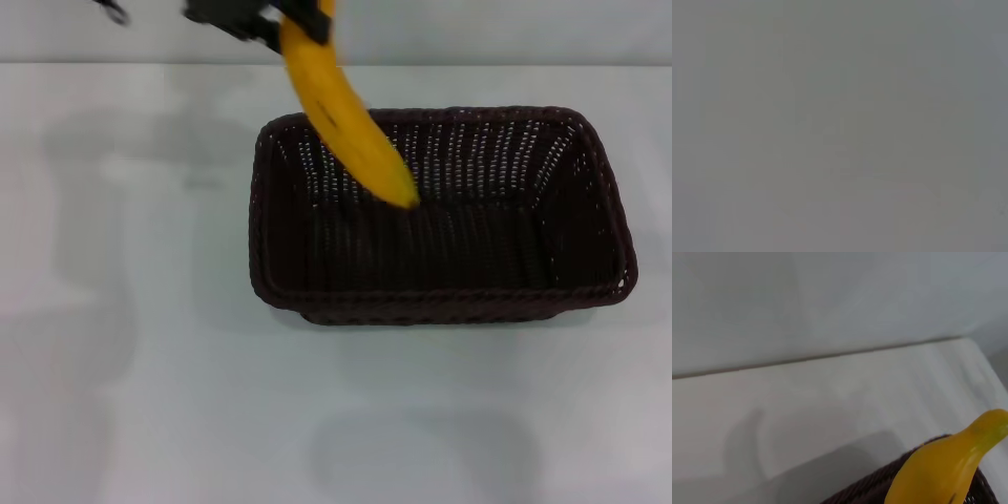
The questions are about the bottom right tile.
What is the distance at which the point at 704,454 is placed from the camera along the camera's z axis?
32.2cm

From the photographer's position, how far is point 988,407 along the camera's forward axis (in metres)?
0.650

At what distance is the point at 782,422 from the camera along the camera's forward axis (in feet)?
1.259

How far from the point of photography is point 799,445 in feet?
1.253

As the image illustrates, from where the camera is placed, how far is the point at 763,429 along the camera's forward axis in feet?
1.203
